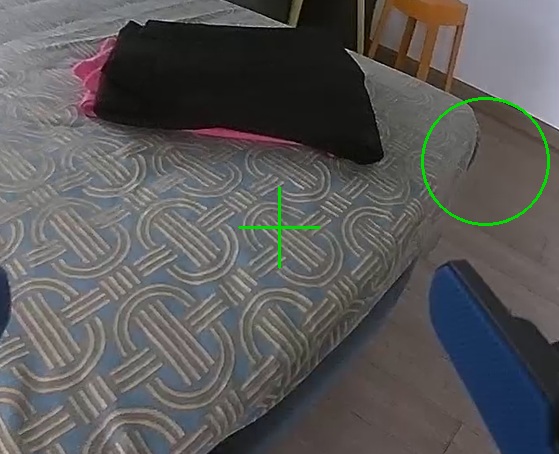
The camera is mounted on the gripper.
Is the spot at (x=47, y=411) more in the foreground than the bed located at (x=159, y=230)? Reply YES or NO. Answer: YES
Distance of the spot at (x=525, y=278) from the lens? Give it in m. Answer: 1.35 m
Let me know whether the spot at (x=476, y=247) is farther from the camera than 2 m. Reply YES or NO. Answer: NO
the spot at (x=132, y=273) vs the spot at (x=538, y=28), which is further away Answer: The spot at (x=538, y=28)
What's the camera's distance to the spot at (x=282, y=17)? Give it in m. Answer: 2.30 m
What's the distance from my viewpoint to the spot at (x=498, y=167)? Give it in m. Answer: 1.77 m
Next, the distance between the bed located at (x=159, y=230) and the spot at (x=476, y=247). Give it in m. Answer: 1.22 m
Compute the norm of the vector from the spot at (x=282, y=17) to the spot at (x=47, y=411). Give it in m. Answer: 2.32 m
